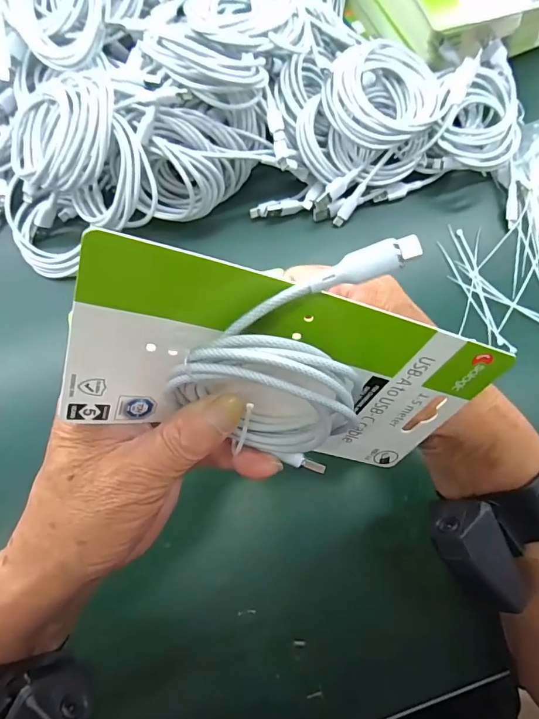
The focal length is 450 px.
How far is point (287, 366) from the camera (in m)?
0.194
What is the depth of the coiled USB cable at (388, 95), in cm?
38.0
